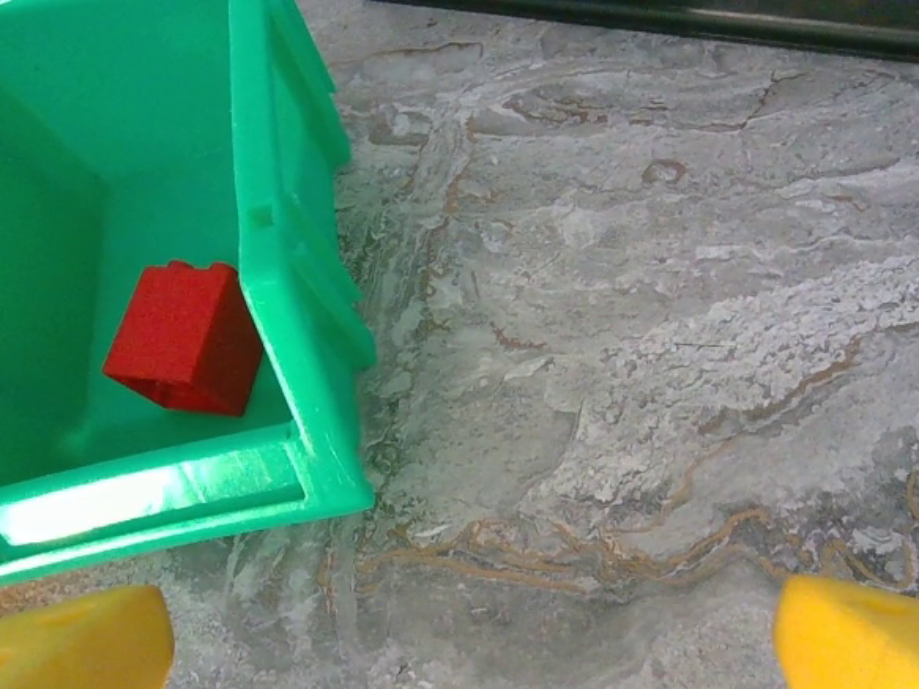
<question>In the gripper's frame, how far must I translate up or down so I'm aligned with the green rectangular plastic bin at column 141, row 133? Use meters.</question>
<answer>Up 0.057 meters</answer>
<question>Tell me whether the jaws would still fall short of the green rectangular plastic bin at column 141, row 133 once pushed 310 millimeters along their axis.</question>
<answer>No</answer>
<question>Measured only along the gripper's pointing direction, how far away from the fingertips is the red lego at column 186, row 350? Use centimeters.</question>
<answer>10.0 centimeters</answer>
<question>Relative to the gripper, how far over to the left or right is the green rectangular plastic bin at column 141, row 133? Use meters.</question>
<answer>Left 0.130 meters</answer>
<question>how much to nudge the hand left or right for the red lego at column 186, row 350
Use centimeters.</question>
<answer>Left 8.4 centimeters</answer>
